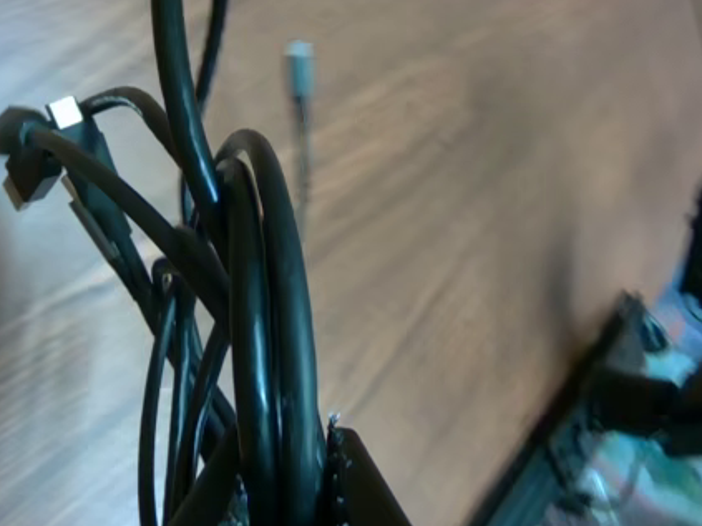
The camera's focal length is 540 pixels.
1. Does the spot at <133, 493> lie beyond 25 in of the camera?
no
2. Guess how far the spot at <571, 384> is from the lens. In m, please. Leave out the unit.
0.601
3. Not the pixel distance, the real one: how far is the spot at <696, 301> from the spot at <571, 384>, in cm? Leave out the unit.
23.9
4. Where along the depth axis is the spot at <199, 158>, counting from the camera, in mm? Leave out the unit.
98
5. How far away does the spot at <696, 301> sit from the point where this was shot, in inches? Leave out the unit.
15.2
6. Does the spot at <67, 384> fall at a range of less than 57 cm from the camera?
yes
